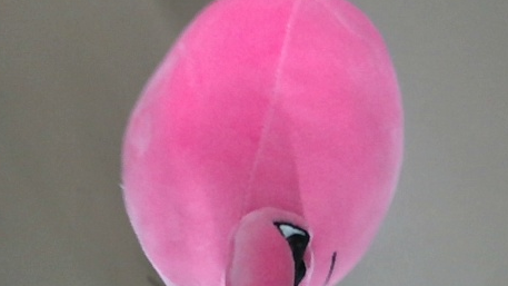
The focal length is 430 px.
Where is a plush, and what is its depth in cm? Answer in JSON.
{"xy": [264, 143], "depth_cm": 16.1}
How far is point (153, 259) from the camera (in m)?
0.175
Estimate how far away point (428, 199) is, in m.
0.535
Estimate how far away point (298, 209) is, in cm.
15.9
